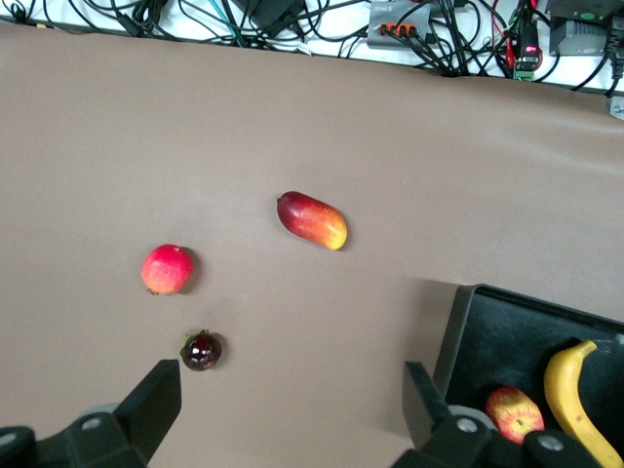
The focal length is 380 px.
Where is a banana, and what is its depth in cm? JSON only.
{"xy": [575, 400], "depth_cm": 53.6}
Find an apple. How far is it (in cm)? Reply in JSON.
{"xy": [514, 412], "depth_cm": 51.6}
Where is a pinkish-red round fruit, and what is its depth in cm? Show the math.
Pixel: (168, 270)
Edge pixels: (148, 288), (185, 251)
Size in the image = √((185 - 148)² + (288 - 251)²) = 52 px
Physical size ≈ 8.1 cm
Distance from the camera = focal length · physical size / size in the image = 380 · 8.1 / 52 = 59.2 cm
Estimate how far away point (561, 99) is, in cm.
58.9
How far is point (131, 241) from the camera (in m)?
0.658
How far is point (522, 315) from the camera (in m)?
0.582
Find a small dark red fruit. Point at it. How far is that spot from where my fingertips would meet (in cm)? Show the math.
Where the fingertips would meet: pixel (291, 381), depth ≈ 16.4 cm
Small dark red fruit: pixel (202, 349), depth ≈ 59.2 cm
Forward = object depth - fingertip depth = 59.2 - 16.4 = 42.8 cm
Right of the fingertips ≈ -16.7 cm
Down from the fingertips ≈ 11.3 cm
Distance = √(forward² + right² + down²) = √(42.8² + (-16.7)² + 11.3²) = 47.3 cm
